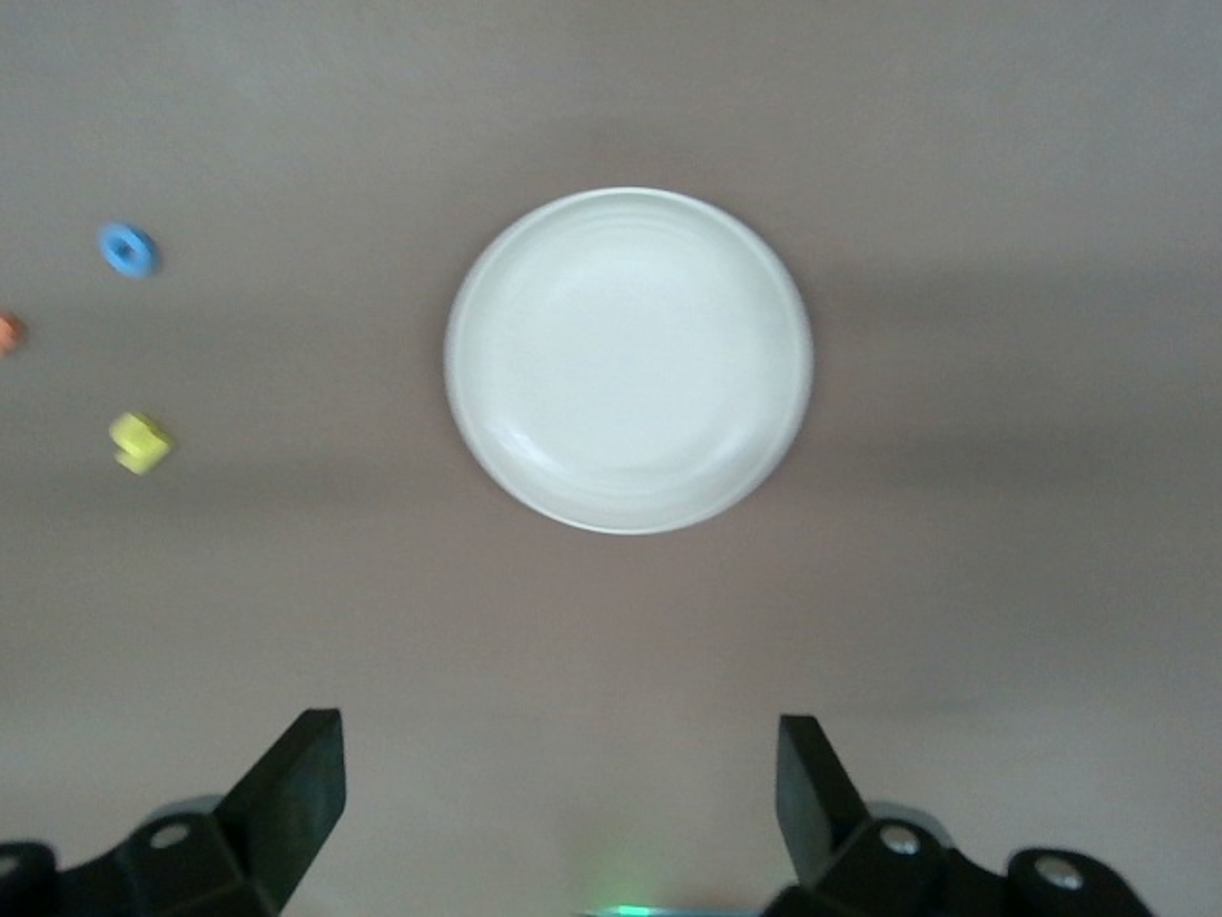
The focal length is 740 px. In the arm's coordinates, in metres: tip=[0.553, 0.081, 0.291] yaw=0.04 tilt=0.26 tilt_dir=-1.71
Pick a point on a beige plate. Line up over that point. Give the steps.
Beige plate: pixel (629, 358)
Spot straight below the gripper: (615, 384)
Error right in the picture ~ 0.008 m
Error up in the picture ~ 0.016 m
Picture right, in the arm's axes = (cos(yaw), sin(yaw)) = (cos(0.04), sin(0.04)) = (0.999, 0.040)
Picture up, in the arm's axes = (-sin(yaw), cos(yaw)) = (-0.040, 0.999)
Move = error right * picture right + error up * picture up = 0.008 * (0.999, 0.040) + 0.016 * (-0.040, 0.999) = (0.007, 0.016) m
Target = tip + move = (0.553, 0.081) + (0.007, 0.016) = (0.560, 0.097) m
Length of the move = sqrt(0.007**2 + 0.016**2) = 0.017 m
Lined up to begin with (within 0.02 m)? 0.017 < 0.02, so yes
